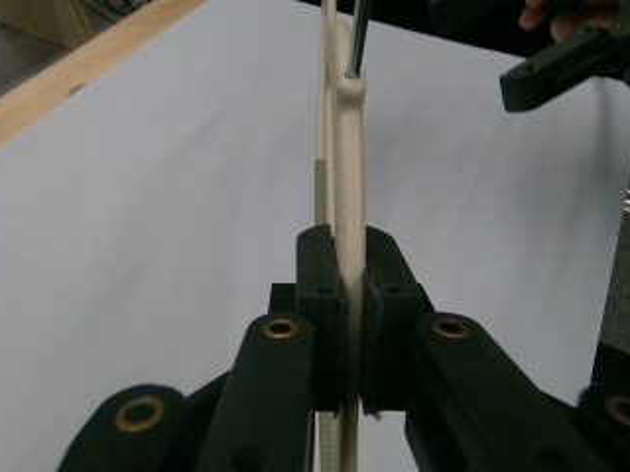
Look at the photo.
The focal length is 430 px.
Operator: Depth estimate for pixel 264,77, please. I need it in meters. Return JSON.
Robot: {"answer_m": 0.439}
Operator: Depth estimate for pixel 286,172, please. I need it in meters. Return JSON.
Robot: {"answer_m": 0.359}
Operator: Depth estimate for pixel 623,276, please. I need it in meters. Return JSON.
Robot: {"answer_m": 1.077}
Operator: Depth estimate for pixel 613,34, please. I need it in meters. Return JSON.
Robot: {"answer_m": 0.182}
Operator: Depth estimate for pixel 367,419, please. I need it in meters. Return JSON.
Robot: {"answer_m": 0.244}
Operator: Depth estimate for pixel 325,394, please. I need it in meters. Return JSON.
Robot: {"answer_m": 0.081}
